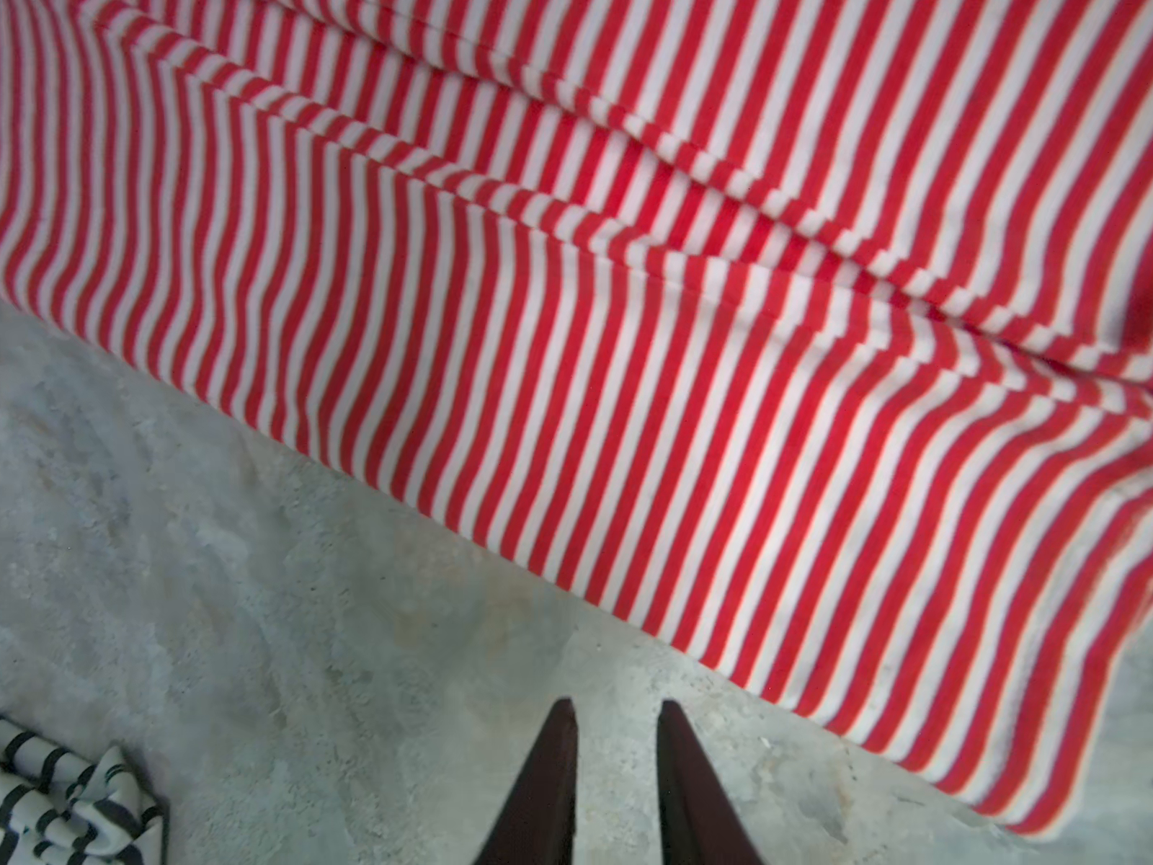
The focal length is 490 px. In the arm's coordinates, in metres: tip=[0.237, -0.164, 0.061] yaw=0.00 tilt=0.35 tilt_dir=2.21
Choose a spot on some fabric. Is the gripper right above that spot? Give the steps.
Fabric: pixel (805, 313)
Going straight down, the gripper lands at: (653, 585)
Gap right in the picture ~ 0.038 m
Gap up in the picture ~ 0.073 m
Picture right, in the arm's axes = (cos(yaw), sin(yaw)) = (cos(0.00), sin(0.00)) = (1.000, 0.000)
Picture up, in the arm's axes = (-sin(yaw), cos(yaw)) = (0.000, 1.000)
Move = gap right * picture right + gap up * picture up = 0.038 * (1.000, 0.000) + 0.073 * (0.000, 1.000) = (0.038, 0.073) m
New position = tip + move = (0.237, -0.164) + (0.038, 0.073) = (0.275, -0.091) m
Distance to move = sqrt(0.038**2 + 0.073**2) = 0.082 m
Lined up (within 0.02 m)? 0.082 >= 0.02, so no
